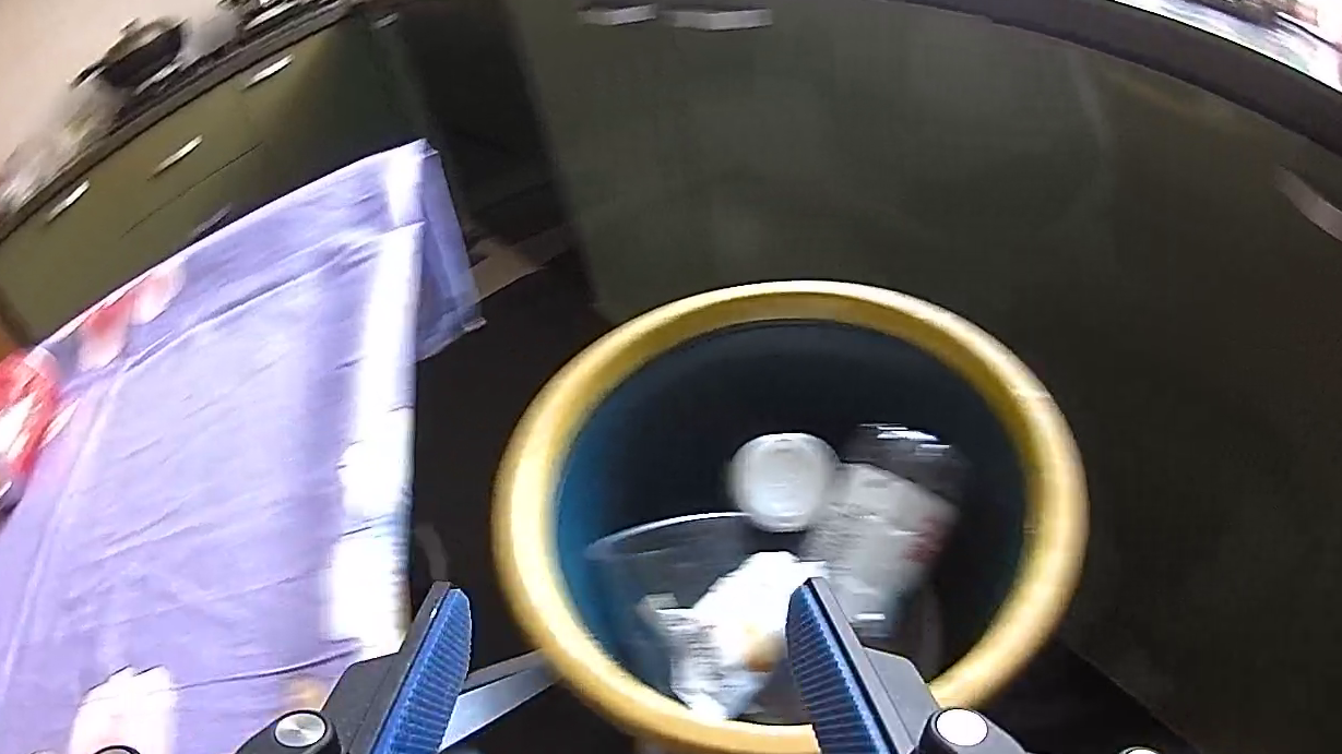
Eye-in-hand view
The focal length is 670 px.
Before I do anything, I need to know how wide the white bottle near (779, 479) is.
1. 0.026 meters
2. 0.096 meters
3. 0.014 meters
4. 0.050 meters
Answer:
4.
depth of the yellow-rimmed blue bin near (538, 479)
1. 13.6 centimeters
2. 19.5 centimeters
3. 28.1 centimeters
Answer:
3.
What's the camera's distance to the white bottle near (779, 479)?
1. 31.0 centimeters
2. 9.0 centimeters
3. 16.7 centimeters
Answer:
1.
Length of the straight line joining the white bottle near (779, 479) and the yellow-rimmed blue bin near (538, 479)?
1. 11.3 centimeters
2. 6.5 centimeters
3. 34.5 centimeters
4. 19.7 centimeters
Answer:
1.
